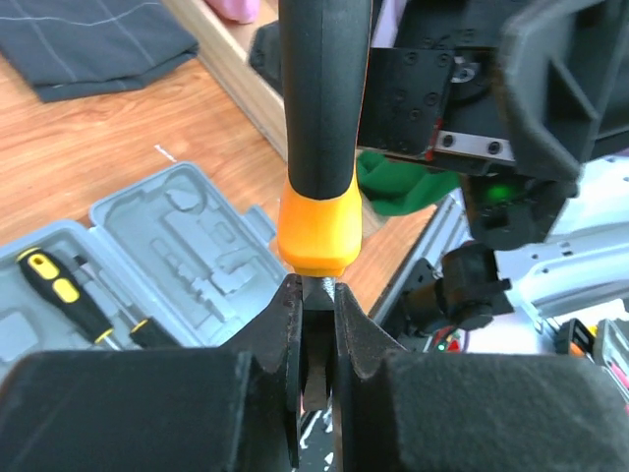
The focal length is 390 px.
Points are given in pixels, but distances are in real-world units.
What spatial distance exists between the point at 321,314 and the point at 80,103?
39.0 centimetres

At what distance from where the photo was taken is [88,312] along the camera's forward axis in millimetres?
284

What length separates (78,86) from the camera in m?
0.37

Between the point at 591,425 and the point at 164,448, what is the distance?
3.4 centimetres

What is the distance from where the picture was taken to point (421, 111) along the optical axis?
170 millimetres

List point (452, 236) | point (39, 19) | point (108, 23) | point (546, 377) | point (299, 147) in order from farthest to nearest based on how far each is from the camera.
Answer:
point (452, 236)
point (108, 23)
point (39, 19)
point (299, 147)
point (546, 377)

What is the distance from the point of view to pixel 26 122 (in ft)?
1.11

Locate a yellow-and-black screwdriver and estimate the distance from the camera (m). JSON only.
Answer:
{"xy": [61, 290], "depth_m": 0.275}

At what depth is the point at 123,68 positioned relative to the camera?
39.9cm

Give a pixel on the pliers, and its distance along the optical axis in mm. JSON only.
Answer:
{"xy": [318, 128], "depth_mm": 77}

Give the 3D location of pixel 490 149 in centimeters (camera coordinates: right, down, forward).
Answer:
(7.4, -3.9, 16.5)

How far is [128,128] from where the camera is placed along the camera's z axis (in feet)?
1.30

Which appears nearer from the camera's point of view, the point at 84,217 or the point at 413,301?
the point at 84,217

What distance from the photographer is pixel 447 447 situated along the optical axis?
3.0 cm

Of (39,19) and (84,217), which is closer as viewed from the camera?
(84,217)

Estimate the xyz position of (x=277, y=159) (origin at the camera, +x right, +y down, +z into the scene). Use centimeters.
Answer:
(-5.7, -10.5, 50.9)

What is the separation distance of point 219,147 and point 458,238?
18.18 inches

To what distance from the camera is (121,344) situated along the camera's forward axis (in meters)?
0.30

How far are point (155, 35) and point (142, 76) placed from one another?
49mm
